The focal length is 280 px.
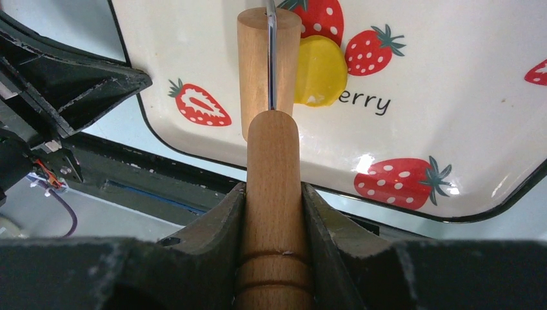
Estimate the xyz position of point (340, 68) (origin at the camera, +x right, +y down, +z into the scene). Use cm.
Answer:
(4.9, -6.6, 20.7)

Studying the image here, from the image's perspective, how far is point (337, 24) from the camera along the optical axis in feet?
0.636

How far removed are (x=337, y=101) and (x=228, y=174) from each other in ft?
0.557

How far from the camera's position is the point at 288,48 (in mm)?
168

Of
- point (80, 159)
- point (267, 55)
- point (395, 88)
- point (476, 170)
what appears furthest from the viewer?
point (80, 159)

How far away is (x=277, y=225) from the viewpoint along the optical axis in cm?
10.7

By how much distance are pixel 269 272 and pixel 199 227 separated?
0.029 m

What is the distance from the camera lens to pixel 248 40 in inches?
6.42

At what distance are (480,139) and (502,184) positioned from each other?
0.048 meters

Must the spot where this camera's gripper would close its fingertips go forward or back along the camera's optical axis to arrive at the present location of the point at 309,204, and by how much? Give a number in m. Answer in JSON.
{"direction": "back", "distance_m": 0.038}

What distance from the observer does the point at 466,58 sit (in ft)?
0.608

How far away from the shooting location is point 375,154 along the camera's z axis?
25.8 centimetres

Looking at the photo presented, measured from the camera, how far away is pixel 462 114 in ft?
0.690

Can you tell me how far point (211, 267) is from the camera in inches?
2.66

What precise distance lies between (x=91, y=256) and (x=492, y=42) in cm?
23.1

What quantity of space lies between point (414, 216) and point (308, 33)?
0.744 ft

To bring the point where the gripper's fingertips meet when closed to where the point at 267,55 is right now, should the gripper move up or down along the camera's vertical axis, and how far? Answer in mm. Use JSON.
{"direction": "up", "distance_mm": 77}

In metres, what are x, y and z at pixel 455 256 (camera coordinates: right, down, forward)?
(0.021, 0.012, 0.033)

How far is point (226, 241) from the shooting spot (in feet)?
0.283

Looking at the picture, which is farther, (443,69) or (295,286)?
(443,69)

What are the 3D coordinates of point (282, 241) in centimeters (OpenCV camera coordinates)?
(0.2, 3.2, 10.3)

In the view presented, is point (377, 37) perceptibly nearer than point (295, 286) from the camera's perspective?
No

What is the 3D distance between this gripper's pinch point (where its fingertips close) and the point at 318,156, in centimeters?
13.8

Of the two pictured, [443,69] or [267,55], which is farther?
[443,69]

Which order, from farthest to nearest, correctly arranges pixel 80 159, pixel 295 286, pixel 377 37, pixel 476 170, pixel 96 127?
pixel 80 159
pixel 96 127
pixel 476 170
pixel 377 37
pixel 295 286

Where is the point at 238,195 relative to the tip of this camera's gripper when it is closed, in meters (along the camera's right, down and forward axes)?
(-0.016, 0.000, -0.029)

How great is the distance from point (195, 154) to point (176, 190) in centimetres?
11.3
